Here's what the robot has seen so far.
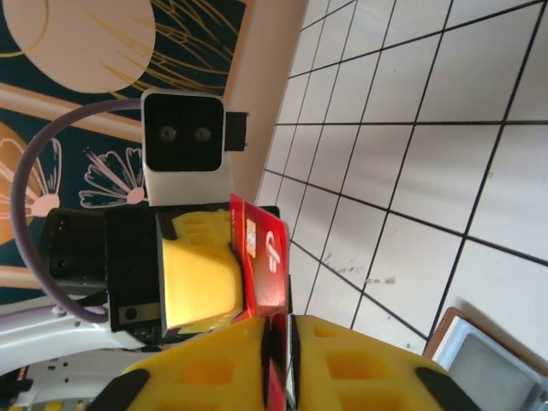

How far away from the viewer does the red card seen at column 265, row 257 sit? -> In camera coordinates, the red card seen at column 265, row 257 has a depth of 9.7 cm.
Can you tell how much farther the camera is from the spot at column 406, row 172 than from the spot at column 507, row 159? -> From the camera, the spot at column 406, row 172 is more distant than the spot at column 507, row 159 by 9.7 cm.
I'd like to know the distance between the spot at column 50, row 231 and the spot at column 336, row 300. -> The Euclidean distance from the spot at column 50, row 231 to the spot at column 336, row 300 measures 32.9 cm.
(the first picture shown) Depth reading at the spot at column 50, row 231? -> The distance between the camera and the spot at column 50, row 231 comes out to 22.4 cm.
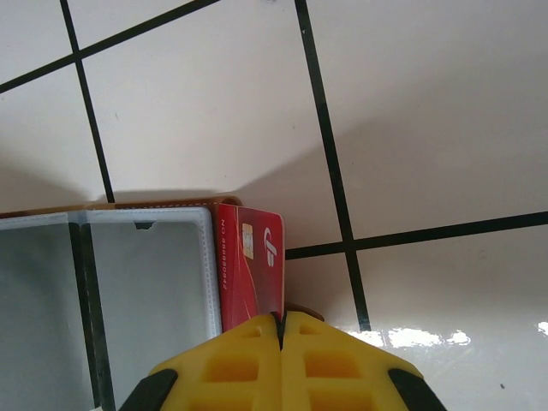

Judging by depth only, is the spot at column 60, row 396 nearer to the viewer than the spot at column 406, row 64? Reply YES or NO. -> NO
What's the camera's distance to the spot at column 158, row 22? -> The estimated depth of the spot at column 158, row 22 from the camera is 13.3 cm.
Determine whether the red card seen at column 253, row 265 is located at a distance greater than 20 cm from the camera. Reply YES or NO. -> NO
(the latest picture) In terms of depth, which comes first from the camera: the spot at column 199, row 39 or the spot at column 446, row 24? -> Between the spot at column 199, row 39 and the spot at column 446, row 24, the one more in the foreground is the spot at column 446, row 24.
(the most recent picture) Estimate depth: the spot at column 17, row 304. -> Relative to the camera, the spot at column 17, row 304 sits at a depth of 15.6 cm.
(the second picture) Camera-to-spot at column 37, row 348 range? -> Along the camera's viewing axis, the spot at column 37, row 348 is 15.6 cm out.
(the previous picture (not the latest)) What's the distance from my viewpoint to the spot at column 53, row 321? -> Measured from the camera, the spot at column 53, row 321 is 30.1 cm away.
